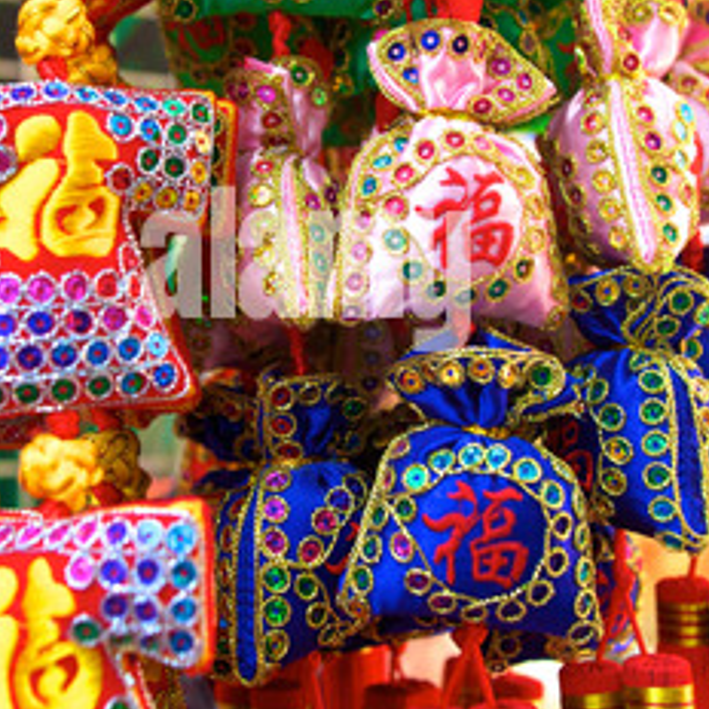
Estimate how far from the lens the sequined ornament at pixel (59, 676) is. Use inches. Round it. Number only. 16
Determine whether the blue fabric pouch at pixel (478, 505) is positioned at a distance of less than 38 in from the camera. (yes/no) yes
Is distance camera to the surface at (29, 368) smaller than 6.9 in? (yes/no) no
how far away is the pink fabric pouch at pixel (450, 187) from the camera in this shot
Use inches. Round it. Number only. 18
